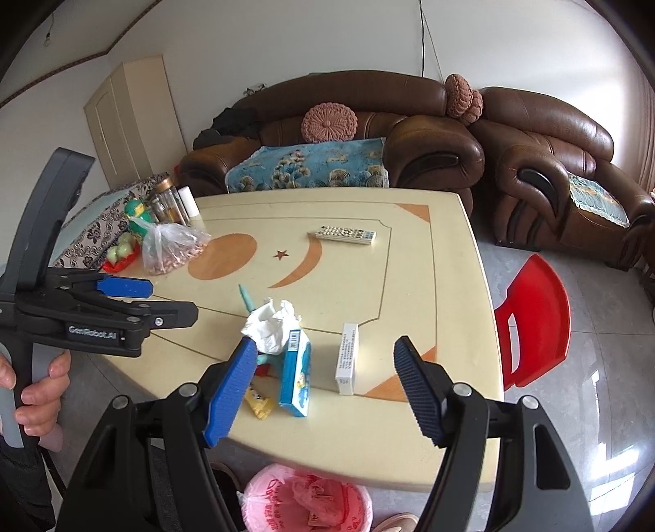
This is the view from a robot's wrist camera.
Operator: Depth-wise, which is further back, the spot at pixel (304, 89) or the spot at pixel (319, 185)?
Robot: the spot at pixel (304, 89)
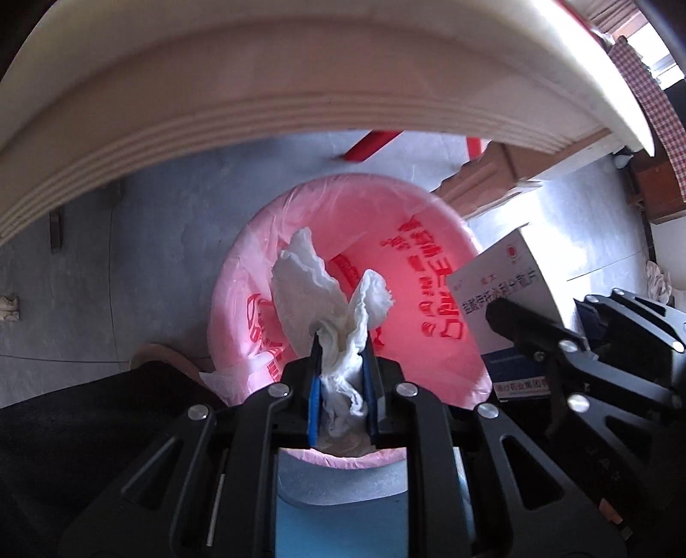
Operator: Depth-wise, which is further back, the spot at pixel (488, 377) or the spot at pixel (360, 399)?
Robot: the spot at pixel (488, 377)
